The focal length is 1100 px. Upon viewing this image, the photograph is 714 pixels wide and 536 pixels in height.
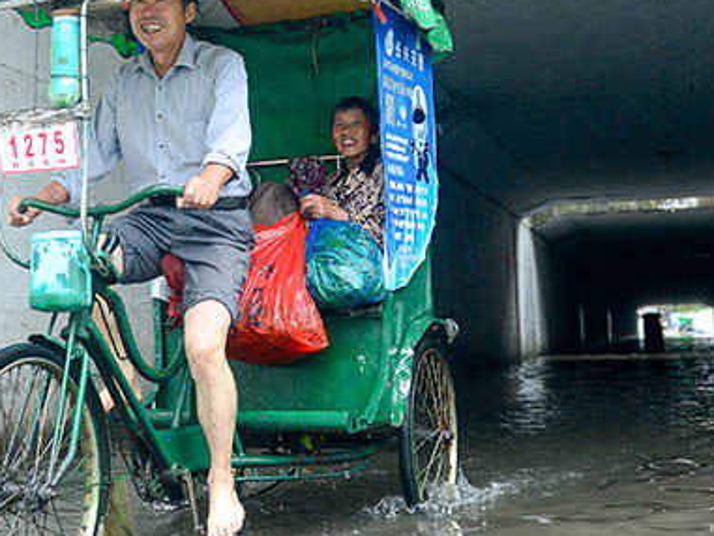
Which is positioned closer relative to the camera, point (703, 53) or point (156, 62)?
point (156, 62)

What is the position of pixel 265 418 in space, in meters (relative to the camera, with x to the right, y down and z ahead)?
(-0.34, 0.55, 4.02)

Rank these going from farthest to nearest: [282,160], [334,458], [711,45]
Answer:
[711,45] > [282,160] > [334,458]

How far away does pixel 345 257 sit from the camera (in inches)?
159

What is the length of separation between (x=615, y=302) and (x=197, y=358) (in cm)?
4661

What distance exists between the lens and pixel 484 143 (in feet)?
51.1

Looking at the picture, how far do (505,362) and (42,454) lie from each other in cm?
1885

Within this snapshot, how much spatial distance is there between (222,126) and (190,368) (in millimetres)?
793

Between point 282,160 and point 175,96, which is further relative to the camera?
point 282,160

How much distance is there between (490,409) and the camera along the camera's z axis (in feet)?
33.0

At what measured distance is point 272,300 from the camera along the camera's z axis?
3846mm

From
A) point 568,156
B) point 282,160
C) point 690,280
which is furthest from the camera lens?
point 690,280

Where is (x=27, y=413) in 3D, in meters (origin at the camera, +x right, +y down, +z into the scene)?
(-0.87, 0.38, 2.86)

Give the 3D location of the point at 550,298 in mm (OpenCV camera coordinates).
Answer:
(5153, 809, 29958)

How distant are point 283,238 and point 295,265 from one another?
10 cm

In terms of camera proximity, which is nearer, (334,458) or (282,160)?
(334,458)

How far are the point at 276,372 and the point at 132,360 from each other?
892 mm

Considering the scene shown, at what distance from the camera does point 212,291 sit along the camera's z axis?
11.0ft

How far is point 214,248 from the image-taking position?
3.40 meters

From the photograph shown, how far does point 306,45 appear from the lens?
4762mm

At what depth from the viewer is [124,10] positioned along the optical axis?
12.9 ft

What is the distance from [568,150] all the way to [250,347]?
13.6 m

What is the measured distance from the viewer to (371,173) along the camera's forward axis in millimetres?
4529
